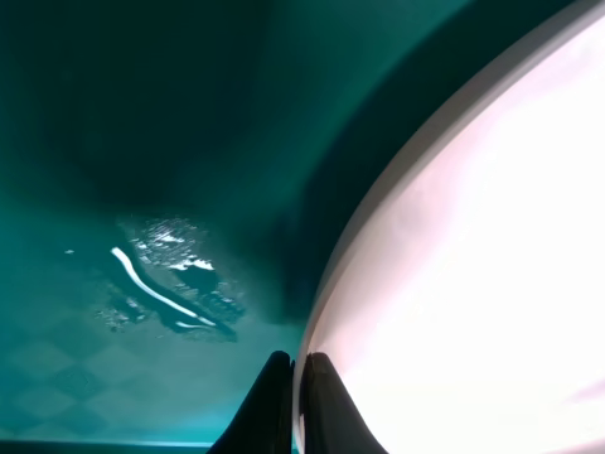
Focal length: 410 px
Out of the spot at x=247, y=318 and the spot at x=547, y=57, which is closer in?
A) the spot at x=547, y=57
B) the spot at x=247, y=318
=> A
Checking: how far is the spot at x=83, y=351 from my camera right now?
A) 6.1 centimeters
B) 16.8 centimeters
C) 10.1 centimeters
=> C
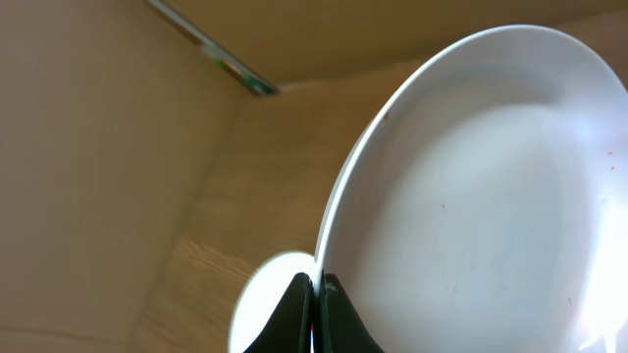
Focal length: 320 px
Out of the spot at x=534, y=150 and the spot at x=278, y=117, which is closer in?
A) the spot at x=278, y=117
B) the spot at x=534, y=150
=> B
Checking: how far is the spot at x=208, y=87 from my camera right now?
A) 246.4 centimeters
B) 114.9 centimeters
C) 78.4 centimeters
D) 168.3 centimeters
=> C
